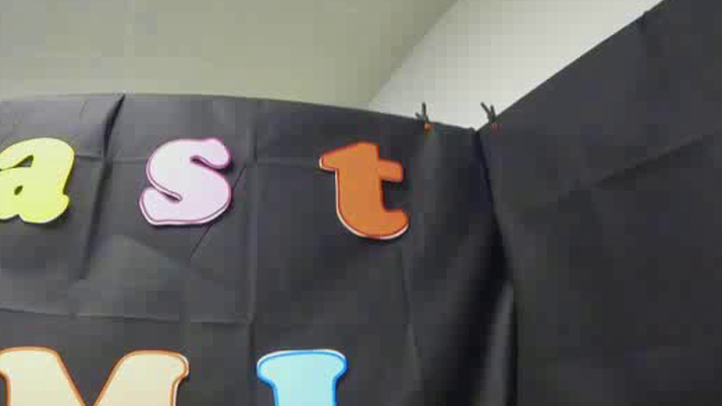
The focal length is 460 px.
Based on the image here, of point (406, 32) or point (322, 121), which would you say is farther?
point (406, 32)

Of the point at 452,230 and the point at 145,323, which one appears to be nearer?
the point at 145,323

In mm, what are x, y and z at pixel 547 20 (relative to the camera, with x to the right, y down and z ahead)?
(651, -748, 1322)

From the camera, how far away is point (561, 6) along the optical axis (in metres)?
1.267

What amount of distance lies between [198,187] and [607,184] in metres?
0.827

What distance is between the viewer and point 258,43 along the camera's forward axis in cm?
212.2

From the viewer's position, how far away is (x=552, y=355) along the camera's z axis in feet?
2.609

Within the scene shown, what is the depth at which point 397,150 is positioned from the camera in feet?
3.609

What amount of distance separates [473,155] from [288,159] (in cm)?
51.0

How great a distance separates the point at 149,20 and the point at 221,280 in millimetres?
1742

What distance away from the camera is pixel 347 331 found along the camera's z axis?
2.560ft

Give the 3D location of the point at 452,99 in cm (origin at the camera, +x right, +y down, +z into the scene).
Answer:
(37.1, -48.1, 172.5)

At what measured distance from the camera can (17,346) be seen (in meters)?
0.544

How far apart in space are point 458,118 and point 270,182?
0.981m

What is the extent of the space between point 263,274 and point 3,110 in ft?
2.693

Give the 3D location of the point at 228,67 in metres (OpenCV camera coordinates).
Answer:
(-0.663, -0.858, 2.229)

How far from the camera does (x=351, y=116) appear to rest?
1114 mm

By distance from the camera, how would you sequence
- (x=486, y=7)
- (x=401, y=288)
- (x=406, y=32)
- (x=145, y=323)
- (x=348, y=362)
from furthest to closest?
(x=406, y=32)
(x=486, y=7)
(x=401, y=288)
(x=348, y=362)
(x=145, y=323)

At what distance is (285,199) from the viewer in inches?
35.57

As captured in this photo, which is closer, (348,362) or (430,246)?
(348,362)

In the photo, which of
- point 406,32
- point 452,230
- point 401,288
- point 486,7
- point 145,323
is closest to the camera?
point 145,323

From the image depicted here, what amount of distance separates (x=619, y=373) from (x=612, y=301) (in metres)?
0.152

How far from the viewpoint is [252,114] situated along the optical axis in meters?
1.017
